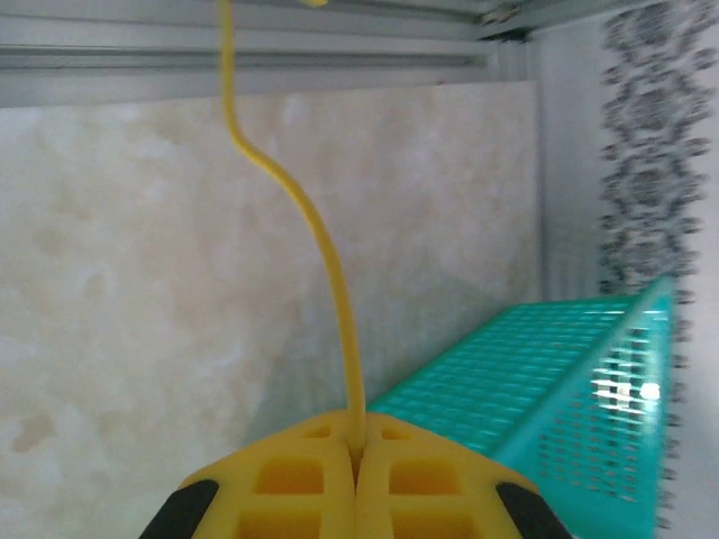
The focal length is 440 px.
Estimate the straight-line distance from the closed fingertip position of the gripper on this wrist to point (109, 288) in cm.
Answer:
12.2

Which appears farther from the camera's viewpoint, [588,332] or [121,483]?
[588,332]

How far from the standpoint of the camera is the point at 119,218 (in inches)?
6.55

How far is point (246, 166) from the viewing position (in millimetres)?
199

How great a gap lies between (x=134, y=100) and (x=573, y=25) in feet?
1.15

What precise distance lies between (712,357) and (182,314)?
1.333 feet

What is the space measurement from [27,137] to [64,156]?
0.038 feet

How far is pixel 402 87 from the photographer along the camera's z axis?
25.6 cm

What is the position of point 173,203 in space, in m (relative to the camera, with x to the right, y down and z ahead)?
(-0.072, -0.028, 0.179)

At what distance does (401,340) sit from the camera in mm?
282

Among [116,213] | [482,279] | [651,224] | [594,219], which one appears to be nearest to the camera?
[116,213]

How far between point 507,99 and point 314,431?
31.4cm

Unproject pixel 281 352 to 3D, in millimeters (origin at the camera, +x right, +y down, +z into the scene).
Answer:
(-36, 40, 223)

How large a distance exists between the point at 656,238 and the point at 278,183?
0.32 meters

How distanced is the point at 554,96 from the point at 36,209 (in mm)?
390

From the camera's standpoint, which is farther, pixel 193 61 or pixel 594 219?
pixel 594 219

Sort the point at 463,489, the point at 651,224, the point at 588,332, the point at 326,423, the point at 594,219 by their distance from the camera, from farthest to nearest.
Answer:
the point at 594,219
the point at 651,224
the point at 588,332
the point at 326,423
the point at 463,489

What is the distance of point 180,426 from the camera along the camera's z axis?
0.19 meters

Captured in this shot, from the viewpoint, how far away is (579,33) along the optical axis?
354mm

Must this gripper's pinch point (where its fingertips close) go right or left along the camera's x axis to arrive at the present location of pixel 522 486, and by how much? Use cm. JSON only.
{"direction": "right", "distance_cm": 2.4}

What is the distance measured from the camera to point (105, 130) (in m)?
0.16

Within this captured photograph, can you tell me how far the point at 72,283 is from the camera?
0.521 feet

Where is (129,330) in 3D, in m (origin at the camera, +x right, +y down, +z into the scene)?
(-0.088, 0.023, 0.174)

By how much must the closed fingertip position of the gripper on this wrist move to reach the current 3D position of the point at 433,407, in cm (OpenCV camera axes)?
(4.1, 3.6, 13.7)

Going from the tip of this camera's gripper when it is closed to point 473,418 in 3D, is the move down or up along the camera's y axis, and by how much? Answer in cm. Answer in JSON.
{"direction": "down", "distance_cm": 3.4}

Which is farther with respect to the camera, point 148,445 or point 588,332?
point 588,332

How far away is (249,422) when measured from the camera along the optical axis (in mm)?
216
